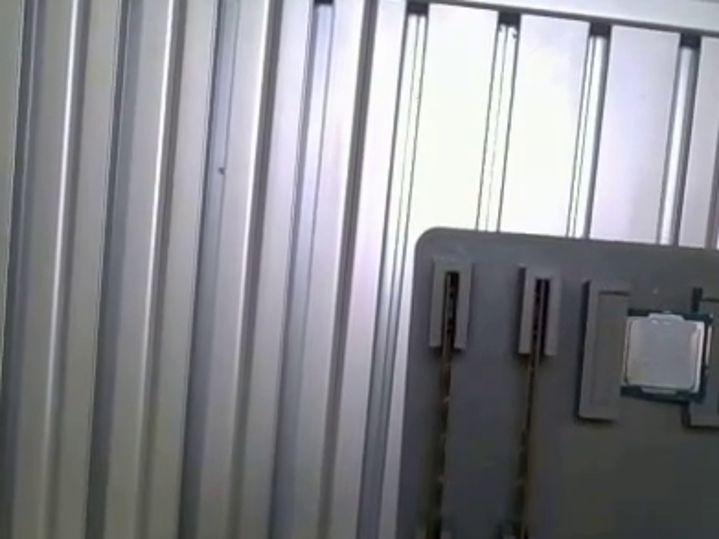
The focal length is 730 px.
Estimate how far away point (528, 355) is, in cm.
30.4
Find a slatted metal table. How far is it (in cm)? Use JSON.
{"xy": [153, 278], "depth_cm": 30.8}
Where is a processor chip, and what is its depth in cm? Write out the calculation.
Pixel: (666, 354)
Endpoints: (662, 394), (668, 313)
Apparent size = sqrt((668 - 662)^2 + (394 - 313)^2) = 81 px
True size ≈ 3.4 cm
Distance = focal length * true size / apparent size = 730 * 3.4 / 81 = 30.6 cm
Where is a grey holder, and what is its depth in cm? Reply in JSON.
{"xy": [650, 482], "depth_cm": 31.4}
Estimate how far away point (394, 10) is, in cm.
30.4
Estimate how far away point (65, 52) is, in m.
0.300
